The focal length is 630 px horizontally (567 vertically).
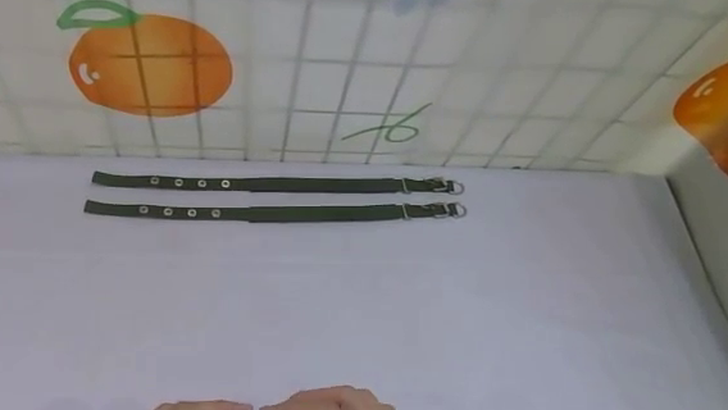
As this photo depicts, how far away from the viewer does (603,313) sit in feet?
2.382

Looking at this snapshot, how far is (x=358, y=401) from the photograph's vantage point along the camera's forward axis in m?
0.444

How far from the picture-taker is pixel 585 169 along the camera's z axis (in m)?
0.850

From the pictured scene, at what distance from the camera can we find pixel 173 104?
25.77 inches

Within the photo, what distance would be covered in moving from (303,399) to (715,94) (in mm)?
585

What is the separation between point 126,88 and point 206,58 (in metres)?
0.098

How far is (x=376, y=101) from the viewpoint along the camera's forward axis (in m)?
0.674

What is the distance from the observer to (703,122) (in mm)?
766

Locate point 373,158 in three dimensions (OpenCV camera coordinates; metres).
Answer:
(0.009, -0.064, 0.786)

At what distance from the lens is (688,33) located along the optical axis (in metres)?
0.618

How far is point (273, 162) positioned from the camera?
2.521 ft

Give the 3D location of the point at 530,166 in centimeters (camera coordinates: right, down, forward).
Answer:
(20.1, -5.3, 81.6)

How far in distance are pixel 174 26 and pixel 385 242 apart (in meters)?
0.342

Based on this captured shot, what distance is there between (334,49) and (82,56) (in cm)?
23.6

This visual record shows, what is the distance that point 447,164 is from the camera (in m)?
0.805

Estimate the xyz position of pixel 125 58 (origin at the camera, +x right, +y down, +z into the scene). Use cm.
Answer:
(-22.7, -15.5, 57.8)
